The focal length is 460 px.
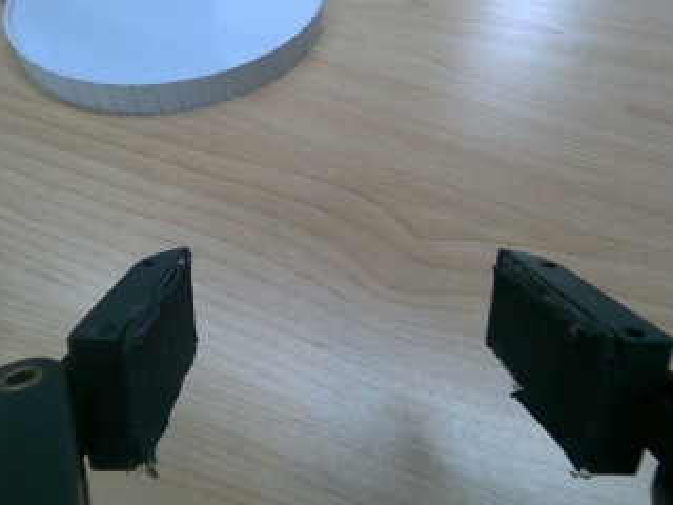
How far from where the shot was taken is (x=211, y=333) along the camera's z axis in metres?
0.147

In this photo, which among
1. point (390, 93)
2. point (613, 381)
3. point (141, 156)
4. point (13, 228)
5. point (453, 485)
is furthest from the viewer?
point (390, 93)

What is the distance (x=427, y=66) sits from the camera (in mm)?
231

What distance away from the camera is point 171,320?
0.266 feet

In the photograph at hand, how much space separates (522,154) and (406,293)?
0.087 m

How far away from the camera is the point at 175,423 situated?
131 mm

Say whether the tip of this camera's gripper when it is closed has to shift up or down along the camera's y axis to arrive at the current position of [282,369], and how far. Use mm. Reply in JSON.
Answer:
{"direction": "down", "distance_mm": 30}

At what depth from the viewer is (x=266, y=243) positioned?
0.168 m

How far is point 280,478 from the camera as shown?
4.92 inches

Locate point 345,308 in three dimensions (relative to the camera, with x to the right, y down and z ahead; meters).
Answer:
(0.003, 0.019, 0.155)

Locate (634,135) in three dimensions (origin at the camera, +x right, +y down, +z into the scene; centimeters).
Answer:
(12.9, -5.1, 20.9)

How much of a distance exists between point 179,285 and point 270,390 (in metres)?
0.065

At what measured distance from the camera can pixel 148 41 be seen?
8.38 inches

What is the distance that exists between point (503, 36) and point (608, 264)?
0.141 metres

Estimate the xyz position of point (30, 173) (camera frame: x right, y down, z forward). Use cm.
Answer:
(-12.8, -3.3, 18.1)

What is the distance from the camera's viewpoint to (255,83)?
21.3 centimetres

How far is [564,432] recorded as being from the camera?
0.077 m

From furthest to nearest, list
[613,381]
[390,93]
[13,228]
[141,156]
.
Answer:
[390,93], [141,156], [13,228], [613,381]

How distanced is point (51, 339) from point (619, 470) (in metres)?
0.153

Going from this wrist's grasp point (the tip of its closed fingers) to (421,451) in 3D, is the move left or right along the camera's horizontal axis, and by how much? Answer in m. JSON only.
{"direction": "right", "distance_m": 0.024}

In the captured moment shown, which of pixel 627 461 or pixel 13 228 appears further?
pixel 13 228

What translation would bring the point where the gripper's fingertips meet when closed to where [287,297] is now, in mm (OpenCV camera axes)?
(-17, 9, 43)

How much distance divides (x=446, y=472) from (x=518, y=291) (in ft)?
0.221

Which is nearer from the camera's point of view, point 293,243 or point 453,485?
point 453,485

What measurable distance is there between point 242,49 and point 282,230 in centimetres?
9.7

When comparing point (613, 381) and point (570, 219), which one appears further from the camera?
point (570, 219)

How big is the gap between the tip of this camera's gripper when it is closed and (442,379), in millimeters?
55
